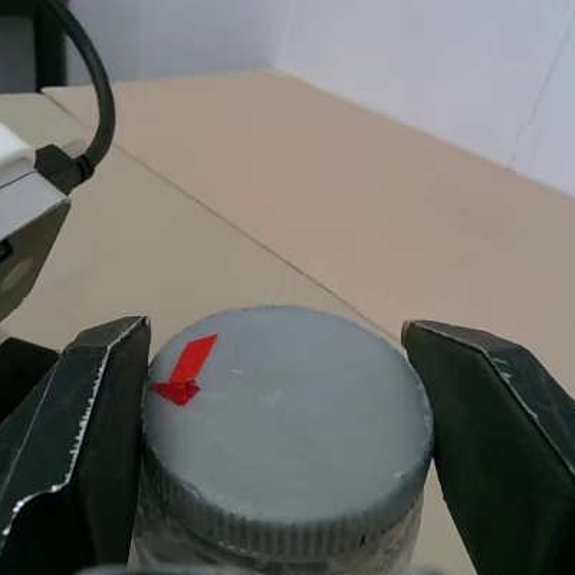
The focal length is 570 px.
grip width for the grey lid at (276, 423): 0.042 metres
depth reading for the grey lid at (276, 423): 0.083 metres
